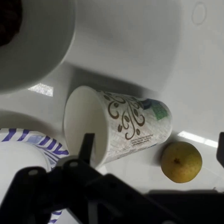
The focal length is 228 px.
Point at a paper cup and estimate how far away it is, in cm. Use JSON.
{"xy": [134, 124], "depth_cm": 23.5}
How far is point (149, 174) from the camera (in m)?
0.391
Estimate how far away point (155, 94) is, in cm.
33.3
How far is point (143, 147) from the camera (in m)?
0.263
